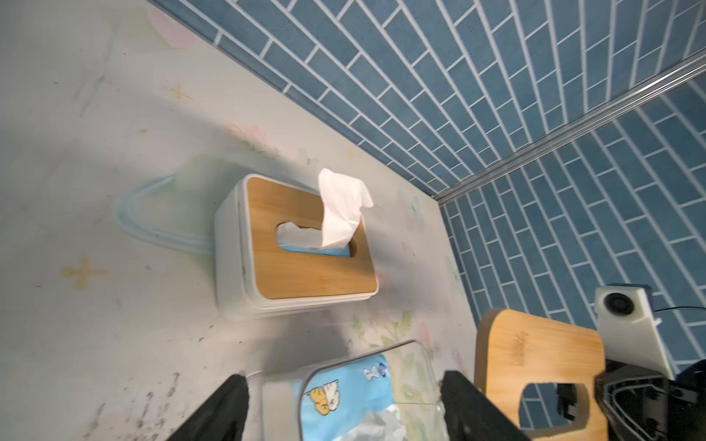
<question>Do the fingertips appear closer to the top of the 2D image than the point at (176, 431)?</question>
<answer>yes</answer>
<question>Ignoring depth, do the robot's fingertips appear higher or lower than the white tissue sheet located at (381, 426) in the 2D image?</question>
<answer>higher</answer>
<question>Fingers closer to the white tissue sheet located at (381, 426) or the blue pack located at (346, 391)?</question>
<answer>blue pack</answer>
